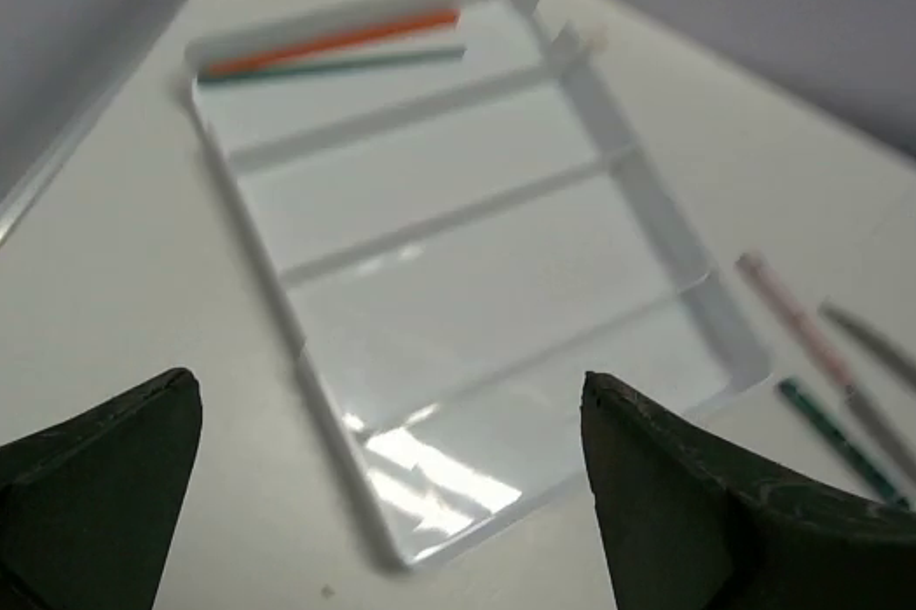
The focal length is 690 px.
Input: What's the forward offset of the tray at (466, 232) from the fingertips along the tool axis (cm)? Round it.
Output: Around 24 centimetres to go.
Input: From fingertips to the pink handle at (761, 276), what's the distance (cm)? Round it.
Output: About 43 centimetres.
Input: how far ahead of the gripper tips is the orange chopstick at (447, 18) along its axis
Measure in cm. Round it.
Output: The orange chopstick at (447, 18): 40 centimetres.
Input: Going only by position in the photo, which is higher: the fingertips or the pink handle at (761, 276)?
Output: In the photo, the pink handle at (761, 276) appears higher than the fingertips.
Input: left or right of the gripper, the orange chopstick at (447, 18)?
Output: Right.
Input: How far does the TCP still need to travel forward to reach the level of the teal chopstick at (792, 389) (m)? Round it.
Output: 0.17 metres from the fingertips.
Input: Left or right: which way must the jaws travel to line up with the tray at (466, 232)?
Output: Right.
